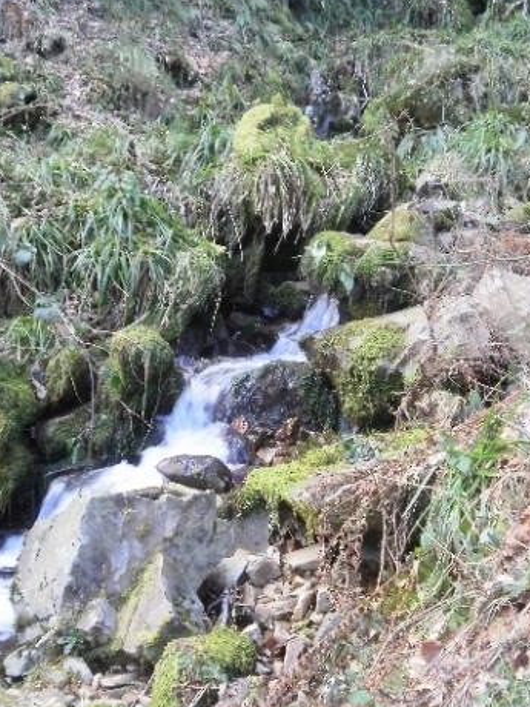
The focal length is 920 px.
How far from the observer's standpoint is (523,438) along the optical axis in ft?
11.2

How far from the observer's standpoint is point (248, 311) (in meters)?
7.69

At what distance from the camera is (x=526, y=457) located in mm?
3342

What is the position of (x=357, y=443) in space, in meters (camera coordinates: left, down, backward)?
(-0.46, 0.45, -4.56)

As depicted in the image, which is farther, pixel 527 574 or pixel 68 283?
pixel 68 283

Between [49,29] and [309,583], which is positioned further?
[49,29]

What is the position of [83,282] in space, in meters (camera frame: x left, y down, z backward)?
(1.36, -0.53, -6.93)

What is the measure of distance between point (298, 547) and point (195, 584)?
566 mm

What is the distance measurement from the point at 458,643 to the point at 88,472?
11.9ft

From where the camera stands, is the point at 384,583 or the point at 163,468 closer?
the point at 384,583

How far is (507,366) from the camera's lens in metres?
5.04

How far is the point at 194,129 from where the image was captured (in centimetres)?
962

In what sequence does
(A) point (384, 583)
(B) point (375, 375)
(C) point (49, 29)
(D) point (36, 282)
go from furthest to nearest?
(C) point (49, 29), (D) point (36, 282), (B) point (375, 375), (A) point (384, 583)

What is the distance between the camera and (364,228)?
8254mm

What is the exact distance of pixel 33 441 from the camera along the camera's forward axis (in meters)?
6.07

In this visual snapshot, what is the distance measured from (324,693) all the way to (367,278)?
4.09 meters

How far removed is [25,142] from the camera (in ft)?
28.2

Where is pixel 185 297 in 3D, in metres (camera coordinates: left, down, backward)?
(0.60, -0.42, -6.90)

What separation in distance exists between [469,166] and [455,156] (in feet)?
0.81

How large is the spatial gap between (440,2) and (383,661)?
1297 centimetres

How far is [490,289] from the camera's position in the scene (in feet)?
17.4

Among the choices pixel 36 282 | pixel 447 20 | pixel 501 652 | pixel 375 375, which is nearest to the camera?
pixel 501 652

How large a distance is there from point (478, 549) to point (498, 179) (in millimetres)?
5808
